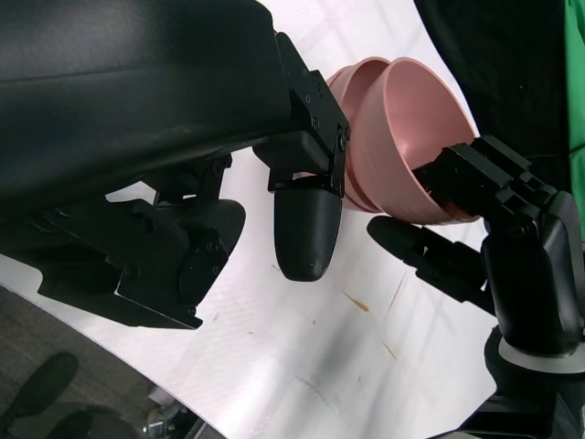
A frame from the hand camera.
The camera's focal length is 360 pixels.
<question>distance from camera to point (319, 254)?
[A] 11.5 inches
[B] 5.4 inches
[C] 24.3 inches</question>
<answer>B</answer>
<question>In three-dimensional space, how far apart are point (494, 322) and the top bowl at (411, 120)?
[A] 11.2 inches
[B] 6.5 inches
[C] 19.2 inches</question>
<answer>C</answer>
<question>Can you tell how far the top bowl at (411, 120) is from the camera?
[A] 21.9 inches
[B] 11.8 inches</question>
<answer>B</answer>
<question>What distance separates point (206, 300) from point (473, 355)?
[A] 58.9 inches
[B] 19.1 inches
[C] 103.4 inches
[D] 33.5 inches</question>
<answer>B</answer>
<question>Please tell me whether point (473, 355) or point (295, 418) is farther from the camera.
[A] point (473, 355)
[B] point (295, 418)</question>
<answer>A</answer>
